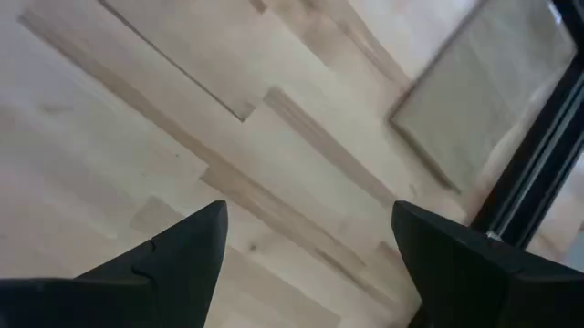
The point at (362,241) lies at roughly 30 cm from the camera.
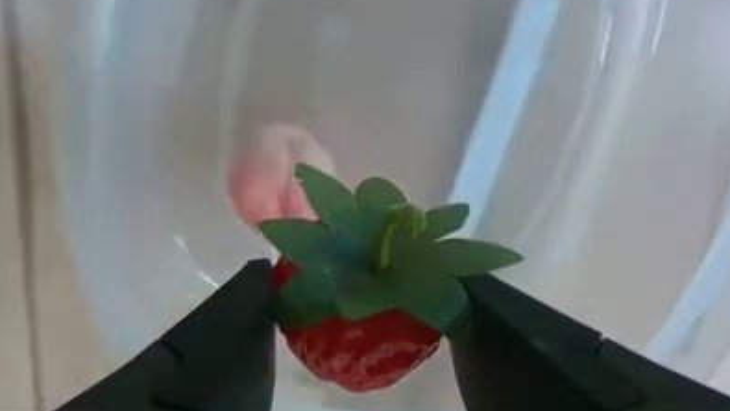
The point at (17,65) lies at roughly 14 cm from the camera.
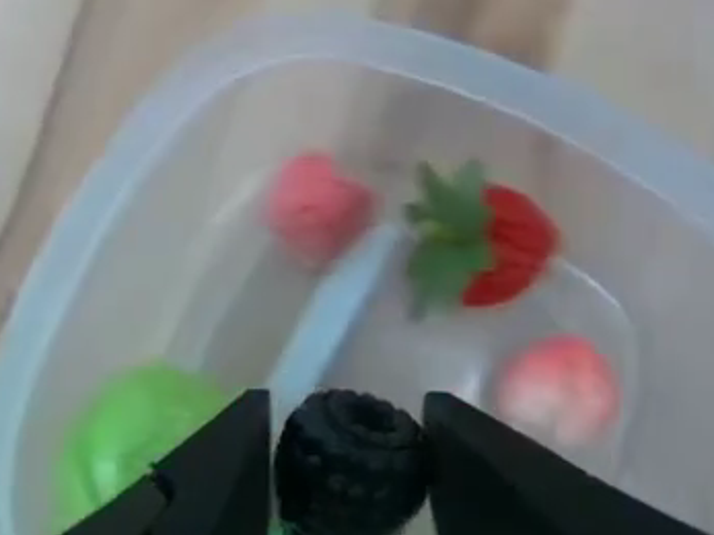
The point at (474,365) lies at roughly 19 cm from the camera.
